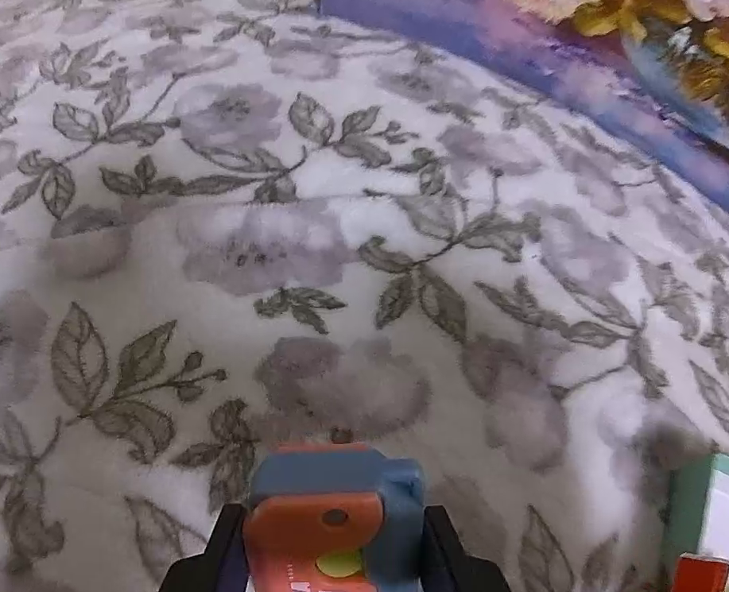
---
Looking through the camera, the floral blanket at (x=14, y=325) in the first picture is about 17.7cm away.
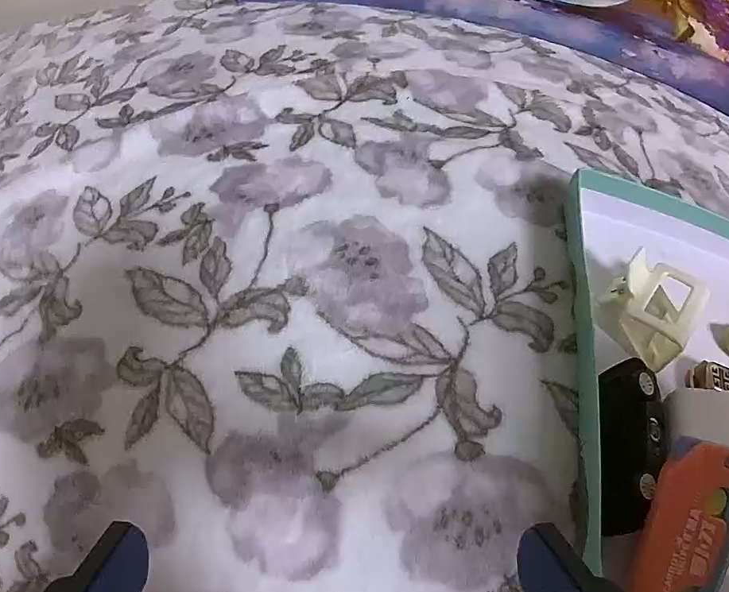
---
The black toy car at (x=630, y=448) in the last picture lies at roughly 16.6cm from the camera.
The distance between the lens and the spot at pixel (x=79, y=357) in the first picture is 17.7cm.
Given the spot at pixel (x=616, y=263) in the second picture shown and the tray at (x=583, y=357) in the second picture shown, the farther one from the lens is the spot at pixel (x=616, y=263) in the second picture shown.
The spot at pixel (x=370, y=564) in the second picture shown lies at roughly 16.4cm from the camera.
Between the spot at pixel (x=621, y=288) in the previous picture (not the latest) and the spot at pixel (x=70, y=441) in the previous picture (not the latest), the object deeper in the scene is the spot at pixel (x=621, y=288) in the previous picture (not the latest).
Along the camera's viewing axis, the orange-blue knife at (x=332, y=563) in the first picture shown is 9.4cm out.
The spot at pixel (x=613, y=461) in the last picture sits 16.9cm from the camera.
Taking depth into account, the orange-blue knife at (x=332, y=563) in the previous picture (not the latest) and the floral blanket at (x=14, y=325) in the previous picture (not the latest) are 17.8cm apart.
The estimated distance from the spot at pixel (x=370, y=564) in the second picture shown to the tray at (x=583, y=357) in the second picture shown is 12.7cm.
